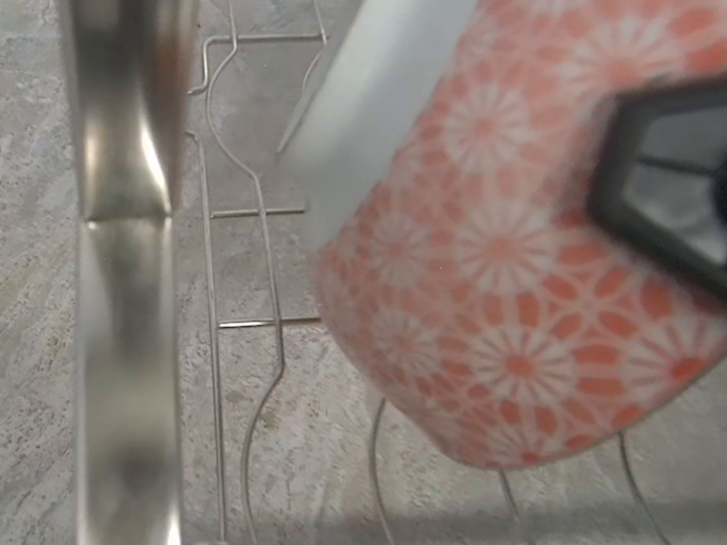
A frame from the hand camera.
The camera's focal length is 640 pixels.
> Tell which is farther away: the spot at pixel (594,252) or the spot at pixel (58,351). Tell me briefly.
The spot at pixel (58,351), I'd say.
> What distance is there between the spot at pixel (58,351) and the spot at pixel (624,5) in cm? Round it. Answer in a sentence.
I'd say 19 centimeters.
> Need to know how much deeper the spot at pixel (1,90) is than the spot at pixel (474,11). I need it in cm. Round it. Tell me briefly.
Roughly 16 centimeters.
